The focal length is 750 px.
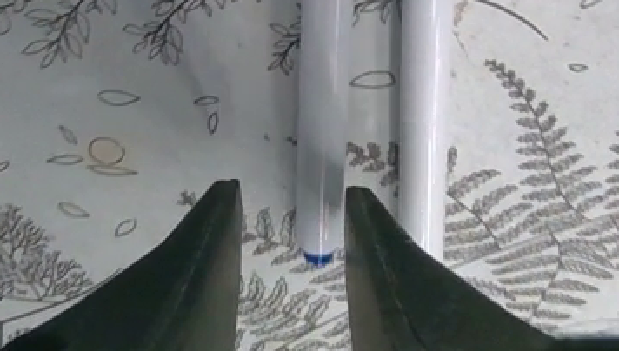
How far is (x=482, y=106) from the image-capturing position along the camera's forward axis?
0.15 m

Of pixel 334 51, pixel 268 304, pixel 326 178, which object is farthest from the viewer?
pixel 268 304

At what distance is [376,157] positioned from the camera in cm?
15.7

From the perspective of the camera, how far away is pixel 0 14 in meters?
0.14

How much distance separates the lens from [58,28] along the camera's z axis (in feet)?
0.46

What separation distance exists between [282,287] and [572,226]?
6.8 cm

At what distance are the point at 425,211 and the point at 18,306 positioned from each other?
0.10m

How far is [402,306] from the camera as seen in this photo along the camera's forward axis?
88mm

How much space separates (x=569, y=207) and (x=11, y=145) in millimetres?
121

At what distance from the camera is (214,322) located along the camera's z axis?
0.11m

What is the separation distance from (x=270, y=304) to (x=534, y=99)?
8.1 centimetres

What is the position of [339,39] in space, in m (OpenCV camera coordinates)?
(0.005, -0.024, 0.130)

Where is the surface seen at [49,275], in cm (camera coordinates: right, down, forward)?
(-6.2, 2.4, 18.2)

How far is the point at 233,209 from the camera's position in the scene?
130mm

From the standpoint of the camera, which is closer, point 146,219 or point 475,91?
point 475,91

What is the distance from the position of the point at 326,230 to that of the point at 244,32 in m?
0.05

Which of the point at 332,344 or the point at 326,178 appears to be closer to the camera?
the point at 326,178

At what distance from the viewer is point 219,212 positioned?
124 millimetres

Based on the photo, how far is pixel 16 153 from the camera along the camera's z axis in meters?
0.16

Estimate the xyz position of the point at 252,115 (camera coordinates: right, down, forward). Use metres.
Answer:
(-0.012, -0.012, 0.152)

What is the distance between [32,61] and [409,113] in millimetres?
75

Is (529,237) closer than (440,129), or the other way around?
(440,129)

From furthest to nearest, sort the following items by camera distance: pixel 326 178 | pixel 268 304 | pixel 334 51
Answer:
pixel 268 304, pixel 326 178, pixel 334 51
